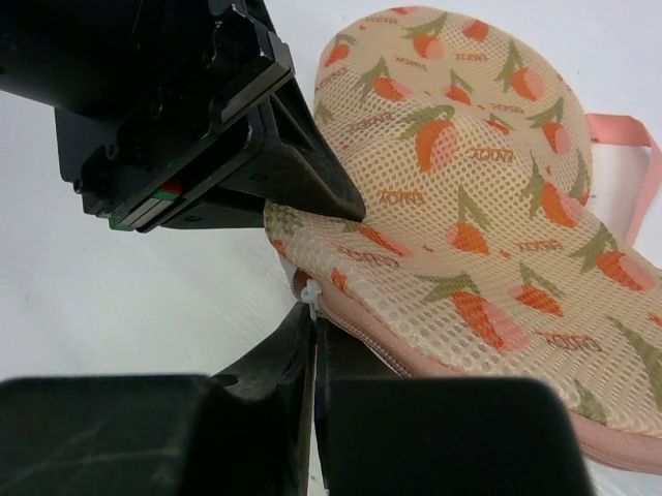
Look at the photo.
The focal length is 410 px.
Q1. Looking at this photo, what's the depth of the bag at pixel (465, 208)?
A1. I'd say 19.2 cm.

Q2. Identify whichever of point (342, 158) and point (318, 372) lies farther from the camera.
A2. Probably point (342, 158).

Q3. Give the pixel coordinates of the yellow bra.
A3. I'd need a view that shows the yellow bra, and this one doesn't.

